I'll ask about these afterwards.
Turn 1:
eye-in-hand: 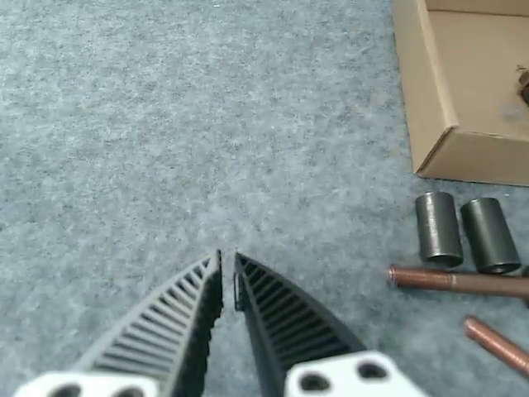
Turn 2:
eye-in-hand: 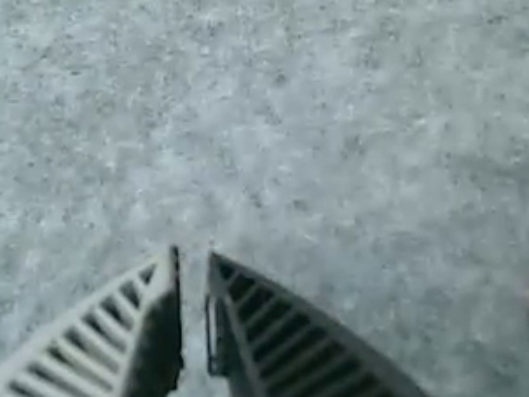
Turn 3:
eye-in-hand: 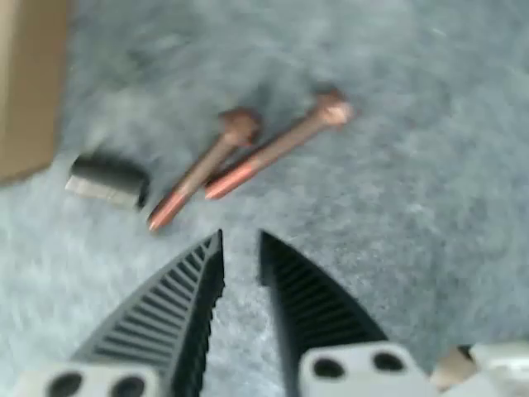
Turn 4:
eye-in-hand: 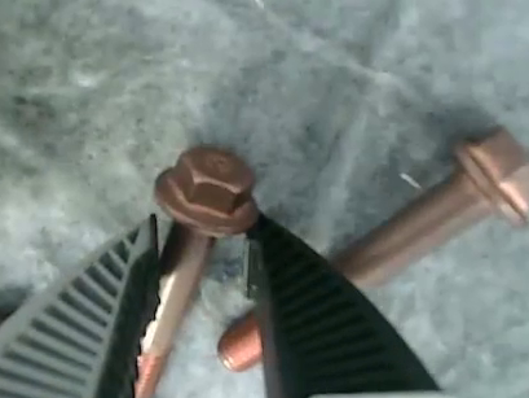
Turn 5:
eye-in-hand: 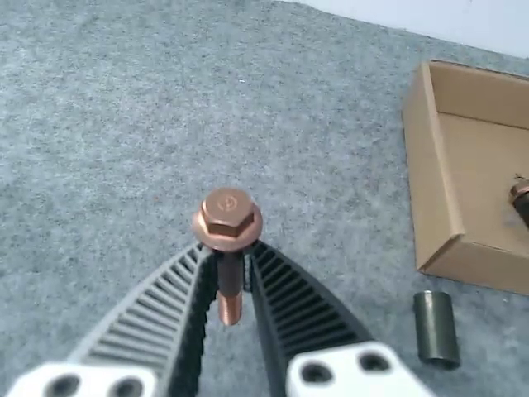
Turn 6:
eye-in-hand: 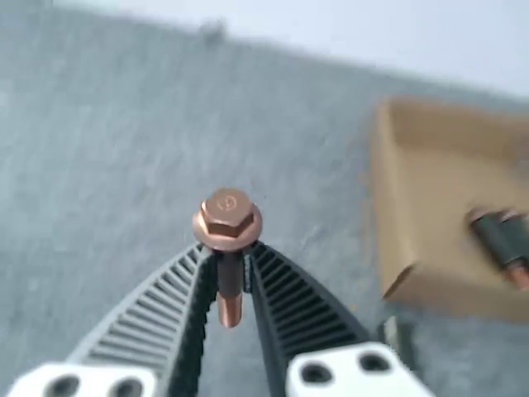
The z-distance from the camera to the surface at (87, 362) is 7.7 cm.
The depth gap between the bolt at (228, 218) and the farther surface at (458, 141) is 19.0 cm.
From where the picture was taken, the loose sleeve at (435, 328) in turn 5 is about 19.0 cm away.
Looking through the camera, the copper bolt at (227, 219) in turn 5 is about 11.0 cm away.
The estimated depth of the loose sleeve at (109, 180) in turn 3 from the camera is 16.6 cm.
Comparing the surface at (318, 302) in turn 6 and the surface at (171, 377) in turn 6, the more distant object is the surface at (318, 302) in turn 6.
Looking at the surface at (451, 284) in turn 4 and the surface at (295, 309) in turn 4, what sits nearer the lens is the surface at (295, 309) in turn 4.
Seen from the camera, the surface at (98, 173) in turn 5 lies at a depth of 24.0 cm.
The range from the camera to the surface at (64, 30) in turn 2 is 20.9 cm.
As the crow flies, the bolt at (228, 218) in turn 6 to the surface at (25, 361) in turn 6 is 14.1 cm.
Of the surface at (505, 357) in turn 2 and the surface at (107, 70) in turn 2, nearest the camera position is the surface at (505, 357) in turn 2.
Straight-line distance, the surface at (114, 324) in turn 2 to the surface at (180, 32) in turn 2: 11.5 cm.
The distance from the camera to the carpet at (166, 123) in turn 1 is 22.2 cm.
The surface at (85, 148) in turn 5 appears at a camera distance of 25.3 cm.
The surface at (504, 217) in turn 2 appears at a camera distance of 18.8 cm.
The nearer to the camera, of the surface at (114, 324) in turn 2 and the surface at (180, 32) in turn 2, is the surface at (114, 324) in turn 2.
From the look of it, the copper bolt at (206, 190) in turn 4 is 10.7 cm from the camera.
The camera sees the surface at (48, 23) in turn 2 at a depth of 21.0 cm.
